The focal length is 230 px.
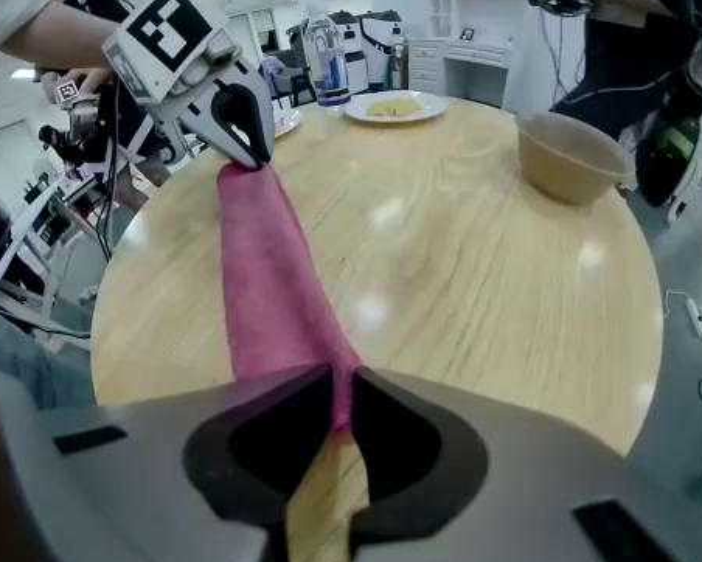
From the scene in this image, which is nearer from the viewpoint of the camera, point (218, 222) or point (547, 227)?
point (547, 227)

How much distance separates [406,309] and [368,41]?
118.77 inches

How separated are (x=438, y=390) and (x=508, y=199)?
0.173 metres

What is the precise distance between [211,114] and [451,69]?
8.444ft

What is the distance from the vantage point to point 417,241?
16.0 centimetres

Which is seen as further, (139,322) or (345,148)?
(345,148)

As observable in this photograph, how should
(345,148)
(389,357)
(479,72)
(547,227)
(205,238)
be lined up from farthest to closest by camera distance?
1. (479,72)
2. (345,148)
3. (205,238)
4. (547,227)
5. (389,357)

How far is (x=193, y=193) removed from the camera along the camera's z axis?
0.827 feet

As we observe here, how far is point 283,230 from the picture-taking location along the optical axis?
17.5 centimetres

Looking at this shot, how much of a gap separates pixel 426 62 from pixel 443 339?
2.653 metres

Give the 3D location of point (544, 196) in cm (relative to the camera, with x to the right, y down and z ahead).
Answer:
(17.5, -7.1, 16.7)

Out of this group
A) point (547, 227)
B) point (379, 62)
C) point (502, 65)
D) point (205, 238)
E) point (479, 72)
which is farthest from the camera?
point (379, 62)

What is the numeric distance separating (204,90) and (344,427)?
0.946 feet

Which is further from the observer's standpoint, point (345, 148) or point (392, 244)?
point (345, 148)

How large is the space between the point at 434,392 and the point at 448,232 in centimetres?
11.7

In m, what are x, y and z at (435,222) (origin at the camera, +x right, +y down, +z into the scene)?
(0.064, -0.043, 0.167)

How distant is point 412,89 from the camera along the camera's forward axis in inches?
75.23

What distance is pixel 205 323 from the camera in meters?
0.147

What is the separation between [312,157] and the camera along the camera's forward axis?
247mm

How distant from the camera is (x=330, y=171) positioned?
0.737ft

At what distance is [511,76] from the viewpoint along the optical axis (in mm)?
1285

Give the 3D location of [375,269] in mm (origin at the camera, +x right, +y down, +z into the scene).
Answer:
(16, -8, 152)

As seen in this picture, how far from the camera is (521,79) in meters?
1.384
